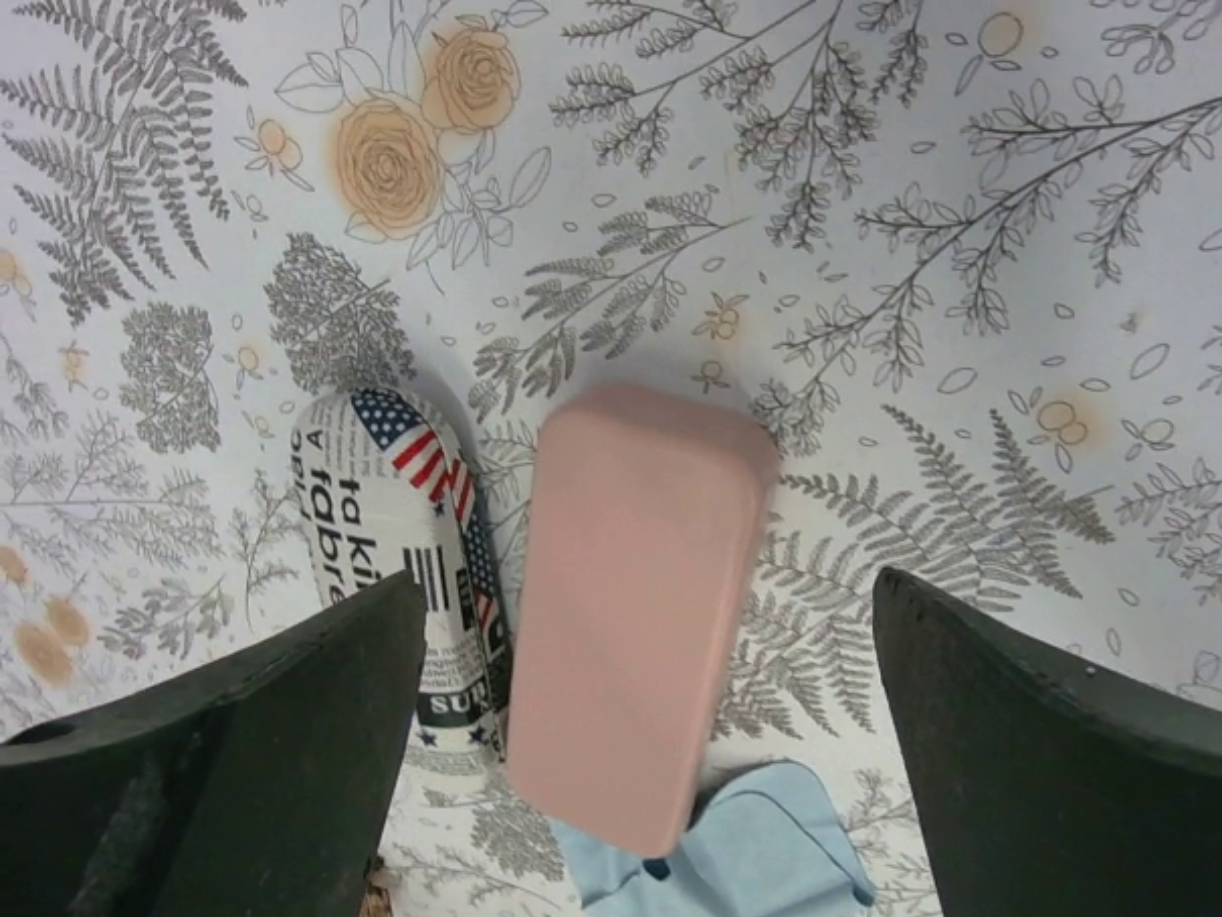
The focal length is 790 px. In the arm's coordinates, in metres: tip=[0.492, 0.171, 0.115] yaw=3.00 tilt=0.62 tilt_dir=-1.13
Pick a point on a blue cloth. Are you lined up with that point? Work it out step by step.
Blue cloth: pixel (764, 863)
Where the gripper would land if it went straight down: (747, 475)
Gap right in the image ≈ 0.003 m
Gap up in the image ≈ -0.171 m
Image right, in the arm's axes = (cos(yaw), sin(yaw)) = (cos(3.00), sin(3.00)) = (-0.990, 0.141)
Image up, in the arm's axes = (-sin(yaw), cos(yaw)) = (-0.141, -0.990)
Move = gap right * image right + gap up * image up = 0.003 * (-0.990, 0.141) + (-0.171) * (-0.141, -0.990) = (0.021, 0.170) m
Goal = tip + move = (0.492, 0.171) + (0.021, 0.170) = (0.513, 0.341) m
Distance to move = sqrt(0.021^2 + 0.170^2) = 0.171 m
Lined up (within 0.02 m)? 0.171 >= 0.02, so no
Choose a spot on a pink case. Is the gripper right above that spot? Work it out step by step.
Pink case: pixel (653, 483)
Where the gripper would land if it went straight down: (747, 475)
Gap right in the image ≈ -0.026 m
Gap up in the image ≈ -0.005 m
Image right, in the arm's axes = (cos(yaw), sin(yaw)) = (cos(3.00), sin(3.00)) = (-0.990, 0.141)
Image up, in the arm's axes = (-sin(yaw), cos(yaw)) = (-0.141, -0.990)
Move = gap right * image right + gap up * image up = -0.026 * (-0.990, 0.141) + (-0.005) * (-0.141, -0.990) = (0.026, 0.001) m
Goal = tip + move = (0.492, 0.171) + (0.026, 0.001) = (0.518, 0.172) m
Distance to move = sqrt(0.026^2 + 0.001^2) = 0.026 m
Lined up (within 0.02 m)? 0.026 >= 0.02, so no
